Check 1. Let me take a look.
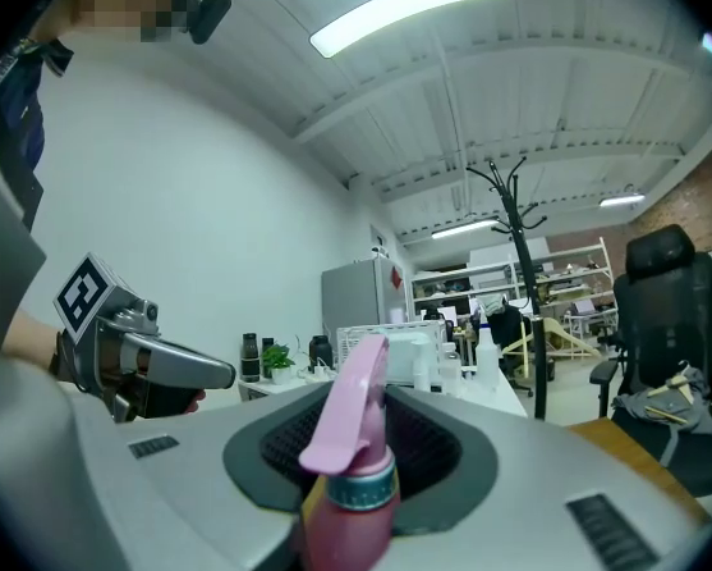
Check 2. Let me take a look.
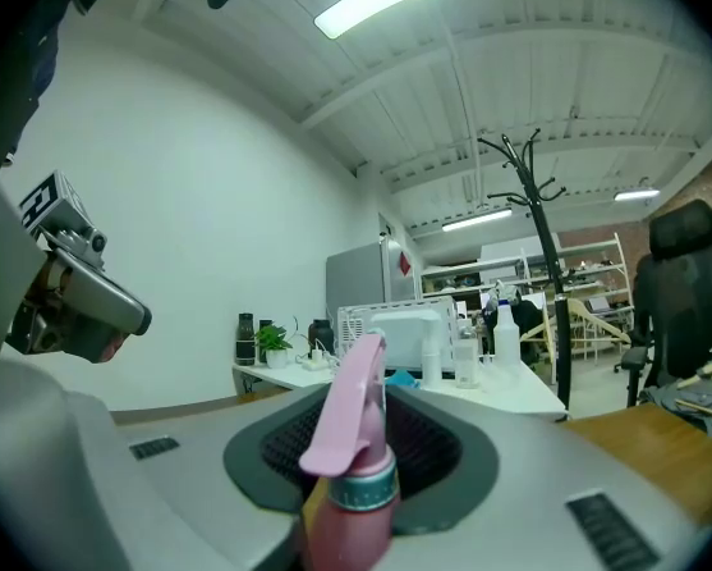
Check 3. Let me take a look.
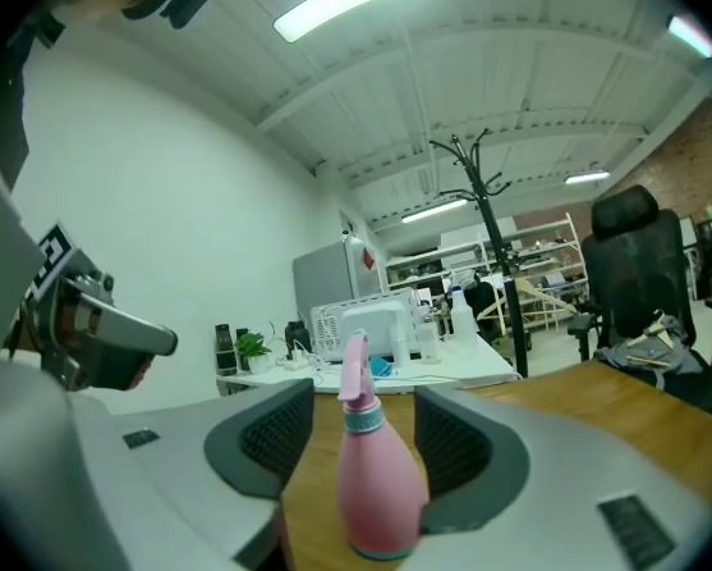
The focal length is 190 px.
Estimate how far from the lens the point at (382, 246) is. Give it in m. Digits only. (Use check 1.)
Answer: 2.39
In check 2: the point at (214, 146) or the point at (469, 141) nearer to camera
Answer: point at (214, 146)
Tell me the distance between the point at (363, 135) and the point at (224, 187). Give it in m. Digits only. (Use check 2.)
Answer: 1.60
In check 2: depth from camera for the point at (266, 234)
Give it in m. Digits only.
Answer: 1.14
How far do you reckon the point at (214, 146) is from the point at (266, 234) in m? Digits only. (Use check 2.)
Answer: 0.64
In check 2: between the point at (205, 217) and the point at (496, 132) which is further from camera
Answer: point at (496, 132)
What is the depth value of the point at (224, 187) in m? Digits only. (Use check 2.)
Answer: 0.93
